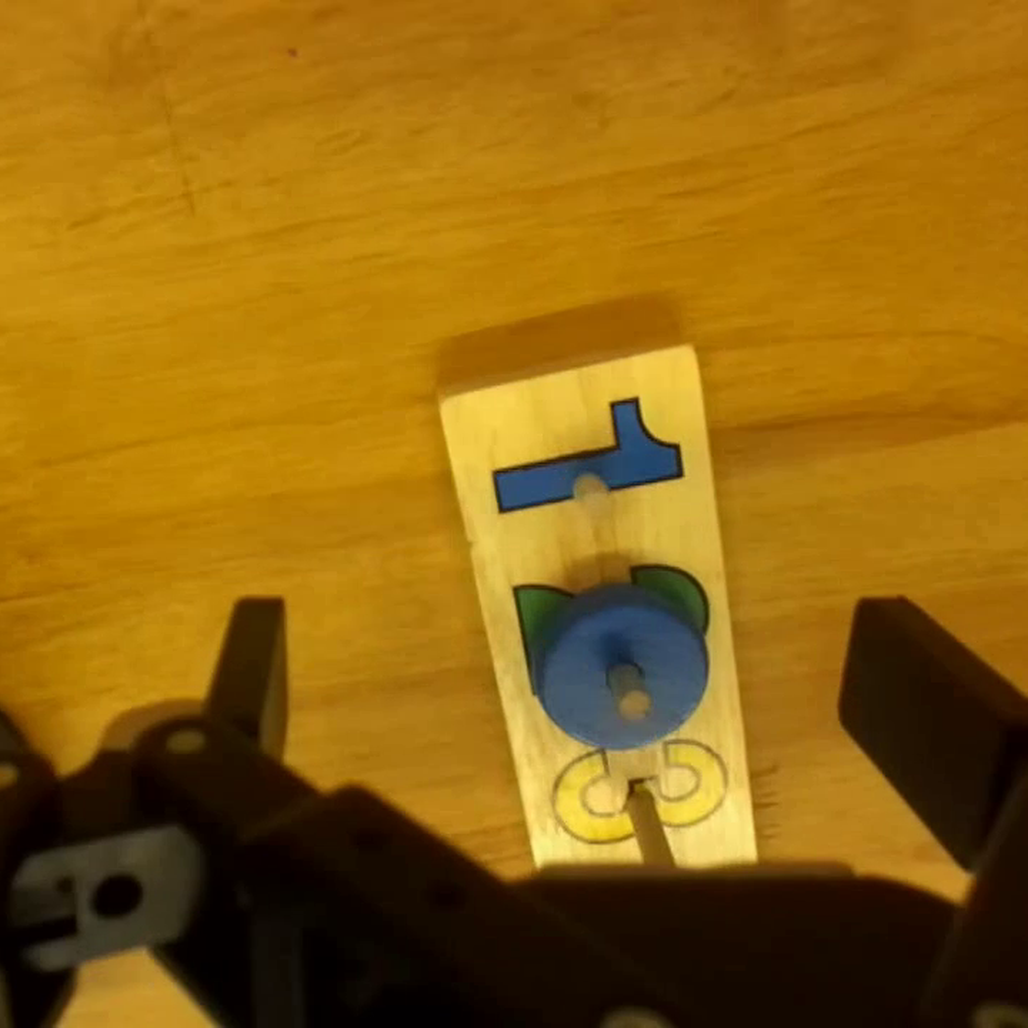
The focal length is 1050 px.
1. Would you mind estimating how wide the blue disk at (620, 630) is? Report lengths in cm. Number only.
3.7
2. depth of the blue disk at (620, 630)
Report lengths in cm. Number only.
21.9
